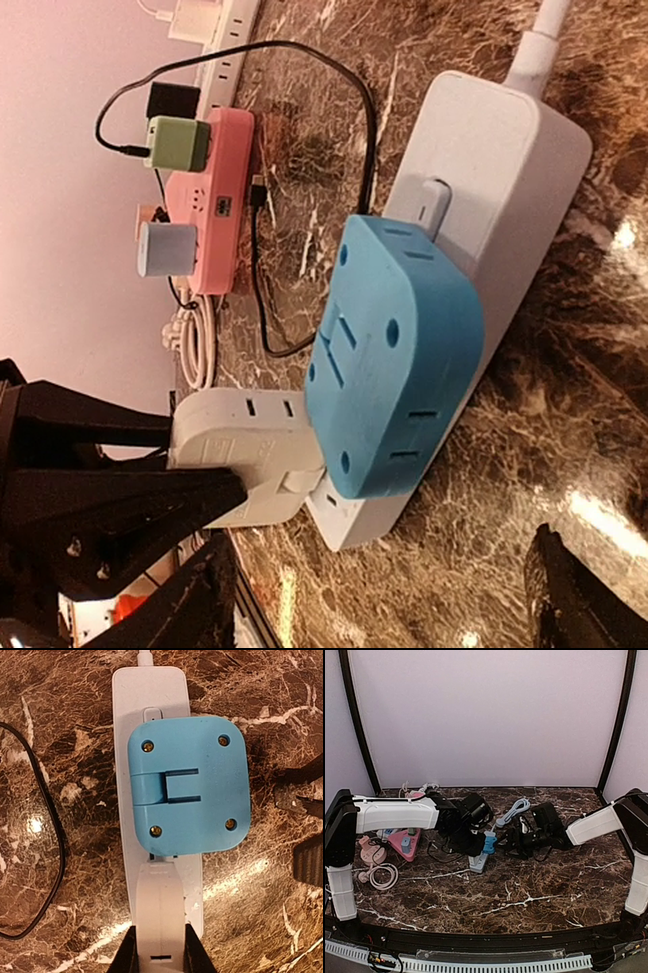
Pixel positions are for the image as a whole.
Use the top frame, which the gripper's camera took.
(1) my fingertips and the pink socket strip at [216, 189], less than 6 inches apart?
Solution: nope
